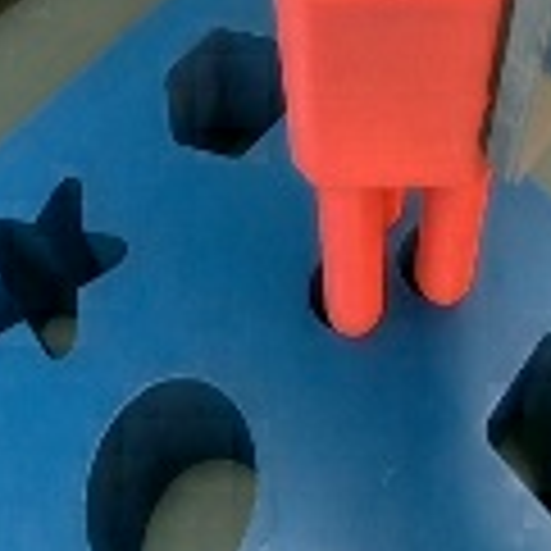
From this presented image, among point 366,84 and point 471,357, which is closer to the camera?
point 366,84

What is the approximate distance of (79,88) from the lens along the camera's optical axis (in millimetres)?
246

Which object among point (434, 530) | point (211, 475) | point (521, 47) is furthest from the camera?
point (211, 475)

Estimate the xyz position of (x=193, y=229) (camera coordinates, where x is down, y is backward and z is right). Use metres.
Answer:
(-0.011, -0.219, -0.024)

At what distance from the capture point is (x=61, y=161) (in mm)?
235

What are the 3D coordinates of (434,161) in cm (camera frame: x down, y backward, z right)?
(-1.7, -14.1, 3.2)

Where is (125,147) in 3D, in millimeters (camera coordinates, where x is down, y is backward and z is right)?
(-31, -234, -48)

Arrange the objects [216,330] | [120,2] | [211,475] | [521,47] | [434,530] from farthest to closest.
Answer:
[120,2], [211,475], [216,330], [434,530], [521,47]

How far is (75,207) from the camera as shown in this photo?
0.782ft

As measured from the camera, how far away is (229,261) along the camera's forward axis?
213 millimetres

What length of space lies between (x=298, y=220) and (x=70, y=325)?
0.316 feet

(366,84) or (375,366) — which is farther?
(375,366)

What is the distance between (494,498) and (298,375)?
0.184 feet

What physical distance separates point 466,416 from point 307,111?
0.085m

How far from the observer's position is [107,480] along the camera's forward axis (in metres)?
0.205

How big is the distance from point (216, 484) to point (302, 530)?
0.063 meters

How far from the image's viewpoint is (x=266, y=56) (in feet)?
0.822

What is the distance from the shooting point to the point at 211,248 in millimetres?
216

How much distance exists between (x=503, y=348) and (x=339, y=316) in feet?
0.151

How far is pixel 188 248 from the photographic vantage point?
21.7 cm

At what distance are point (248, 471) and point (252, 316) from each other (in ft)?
0.171

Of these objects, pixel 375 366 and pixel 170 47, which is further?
pixel 170 47

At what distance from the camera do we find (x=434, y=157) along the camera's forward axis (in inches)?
5.50
